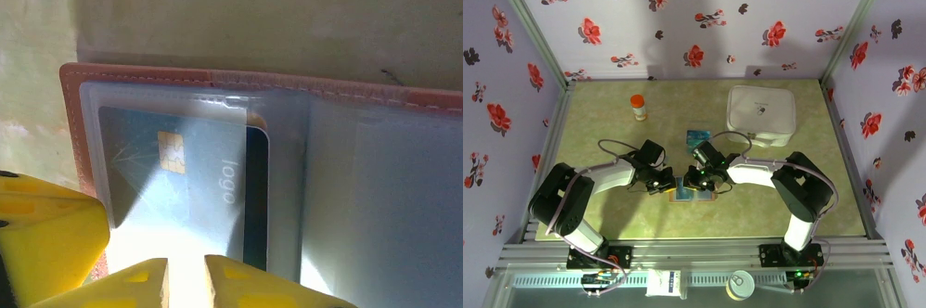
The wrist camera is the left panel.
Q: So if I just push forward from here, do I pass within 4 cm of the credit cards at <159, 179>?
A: yes
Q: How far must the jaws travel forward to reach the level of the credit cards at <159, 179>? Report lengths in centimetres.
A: 1.6 cm.
